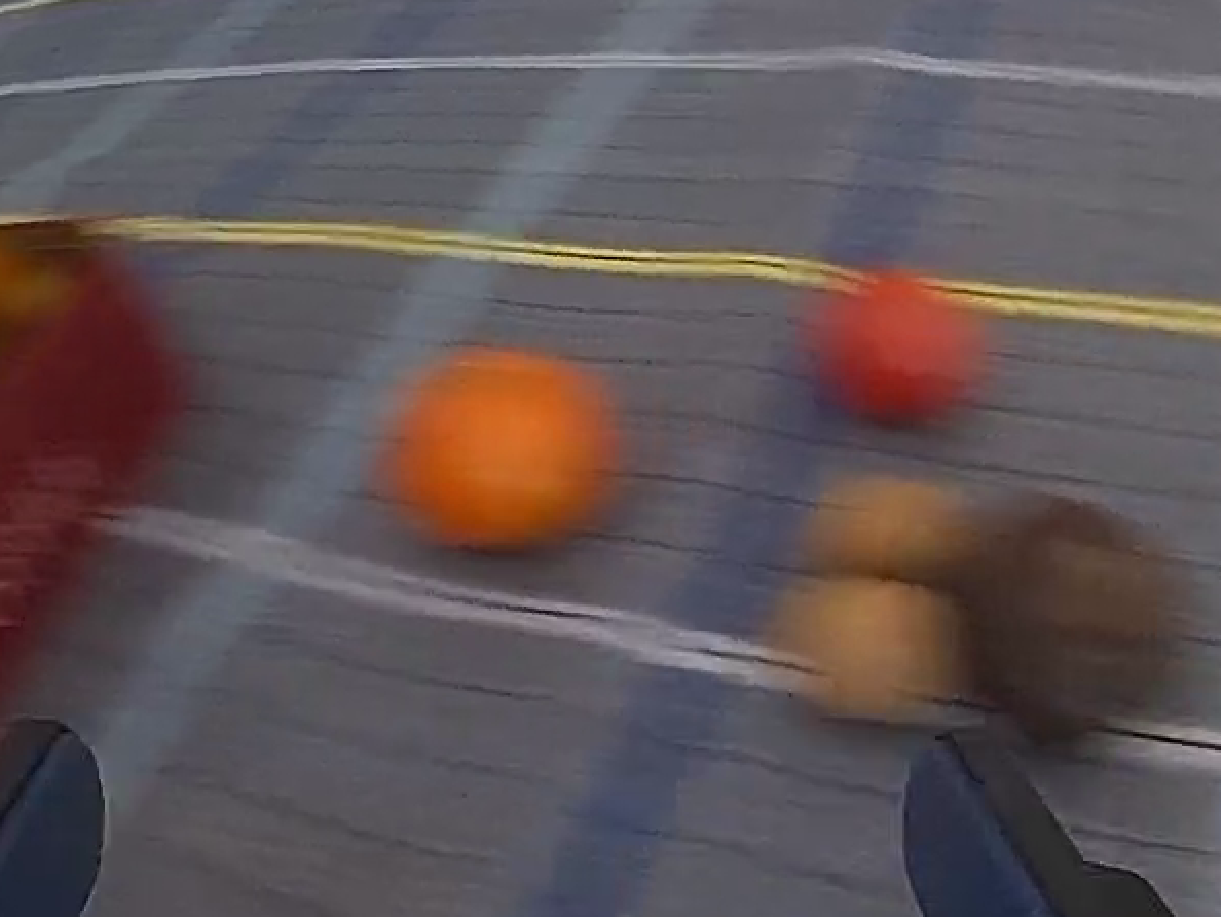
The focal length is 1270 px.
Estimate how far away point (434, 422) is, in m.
0.242
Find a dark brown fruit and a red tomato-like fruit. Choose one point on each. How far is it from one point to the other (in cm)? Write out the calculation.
Dark brown fruit: pixel (1067, 603), depth ≈ 17.4 cm
Red tomato-like fruit: pixel (897, 352), depth ≈ 23.7 cm
Gap in the image plane ≈ 4.0 cm
Depth gap = 23.7 − 17.4 = 6.3 cm
Straight-line distance = √(gap in the image plane² + depth gap²) = √(4.0² + 6.3²) = 7.5 cm
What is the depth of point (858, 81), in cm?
35.8
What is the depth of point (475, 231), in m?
0.347
